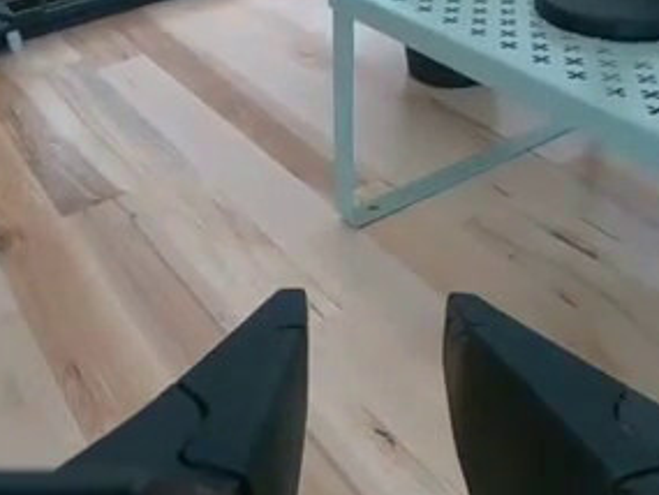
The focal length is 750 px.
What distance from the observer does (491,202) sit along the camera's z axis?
0.423 m

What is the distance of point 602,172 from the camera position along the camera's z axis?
43.8cm

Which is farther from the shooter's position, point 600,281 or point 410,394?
point 600,281

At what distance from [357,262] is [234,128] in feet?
0.544

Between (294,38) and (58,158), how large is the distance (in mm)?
226

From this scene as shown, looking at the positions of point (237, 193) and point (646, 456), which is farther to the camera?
point (237, 193)

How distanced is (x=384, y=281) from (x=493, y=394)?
0.292 m

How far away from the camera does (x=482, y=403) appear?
0.090 meters

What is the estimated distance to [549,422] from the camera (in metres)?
0.072

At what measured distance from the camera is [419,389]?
1.060ft

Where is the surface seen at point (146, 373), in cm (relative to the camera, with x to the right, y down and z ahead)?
(-8.2, 5.6, 33.9)

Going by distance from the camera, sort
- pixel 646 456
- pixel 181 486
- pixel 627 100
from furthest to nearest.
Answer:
pixel 627 100
pixel 646 456
pixel 181 486

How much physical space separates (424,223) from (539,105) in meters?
0.159

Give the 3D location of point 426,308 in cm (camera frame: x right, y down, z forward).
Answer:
(4.6, 2.8, 36.1)

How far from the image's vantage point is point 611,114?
23.4 centimetres

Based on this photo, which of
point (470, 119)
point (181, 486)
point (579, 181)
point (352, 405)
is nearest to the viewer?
point (181, 486)

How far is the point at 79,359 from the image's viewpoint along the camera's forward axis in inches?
13.73

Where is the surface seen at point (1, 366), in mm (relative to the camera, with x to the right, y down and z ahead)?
(-152, 55, 347)

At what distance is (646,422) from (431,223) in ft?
1.127

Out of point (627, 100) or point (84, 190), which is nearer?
point (627, 100)

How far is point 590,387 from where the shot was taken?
0.077 meters

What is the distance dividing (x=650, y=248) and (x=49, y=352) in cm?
29.8

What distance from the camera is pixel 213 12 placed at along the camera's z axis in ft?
2.202
